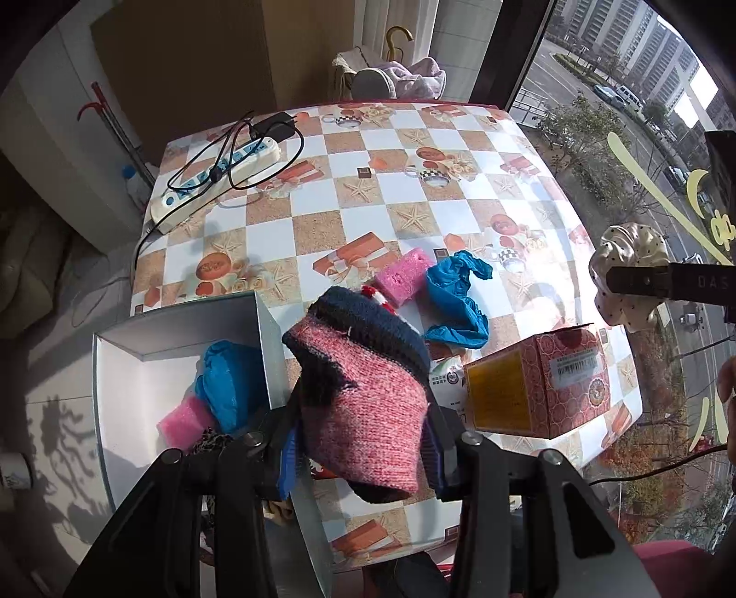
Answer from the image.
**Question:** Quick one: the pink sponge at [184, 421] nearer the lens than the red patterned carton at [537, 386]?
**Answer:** No.

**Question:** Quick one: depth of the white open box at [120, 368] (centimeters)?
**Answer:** About 23.7 cm.

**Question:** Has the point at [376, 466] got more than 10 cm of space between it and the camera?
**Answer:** No.

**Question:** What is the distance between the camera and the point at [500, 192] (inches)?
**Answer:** About 16.2 in.

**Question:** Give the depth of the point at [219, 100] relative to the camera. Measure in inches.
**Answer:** About 25.1 in.

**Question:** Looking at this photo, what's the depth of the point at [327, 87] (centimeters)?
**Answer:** About 78.7 cm.

